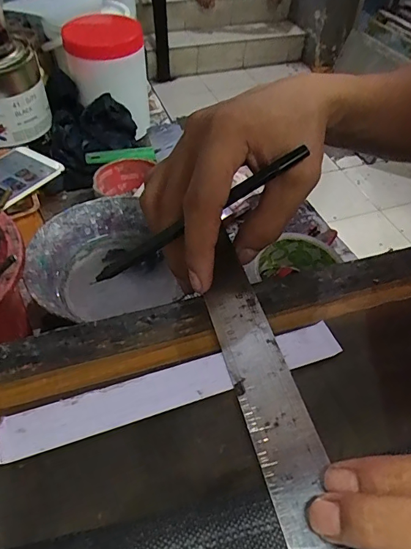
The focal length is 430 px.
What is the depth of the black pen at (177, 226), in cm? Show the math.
Opposite edges: (95, 279), (308, 151)
True size across the view ≈ 13.9 cm
Size in the image = √((308 - 95)² + (279 - 151)²) = 249 px
Depth = focal length × true size / size in the image = 430 × 13.9 / 249 = 24.0 cm
